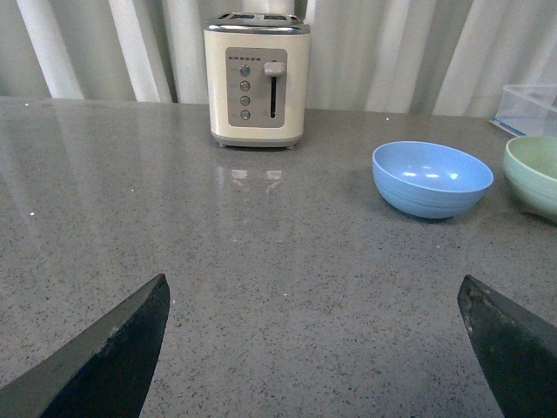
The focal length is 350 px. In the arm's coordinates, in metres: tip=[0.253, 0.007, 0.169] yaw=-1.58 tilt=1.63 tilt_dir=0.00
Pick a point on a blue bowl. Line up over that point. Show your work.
Blue bowl: pixel (433, 178)
Spot straight below the gripper: below the picture
Offset right in the picture ≈ 0.211 m
Offset up in the picture ≈ 0.372 m
Picture right, in the arm's axes = (cos(yaw), sin(yaw)) = (cos(-1.58), sin(-1.58)) = (-0.009, -1.000)
Picture up, in the arm's axes = (-sin(yaw), cos(yaw)) = (1.000, -0.009)
Move = offset right * picture right + offset up * picture up = 0.211 * (-0.009, -1.000) + 0.372 * (1.000, -0.009) = (0.370, -0.214) m
New position = tip + move = (0.253, 0.007) + (0.370, -0.214) = (0.623, -0.207) m
Distance to move = sqrt(0.370^2 + (-0.214)^2) = 0.427 m
Already lined up (within 0.02 m)? 0.427 >= 0.02, so no
